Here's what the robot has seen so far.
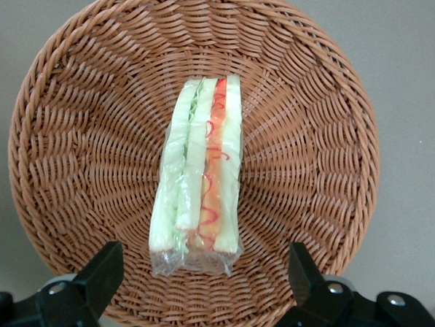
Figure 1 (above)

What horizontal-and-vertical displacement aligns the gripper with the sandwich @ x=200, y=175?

Left: 0.4 centimetres, up: 4.0 centimetres

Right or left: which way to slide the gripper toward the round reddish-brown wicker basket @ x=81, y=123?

Left

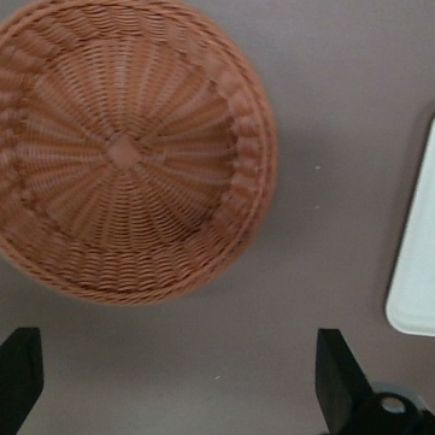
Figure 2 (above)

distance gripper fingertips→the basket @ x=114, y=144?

32.8 centimetres

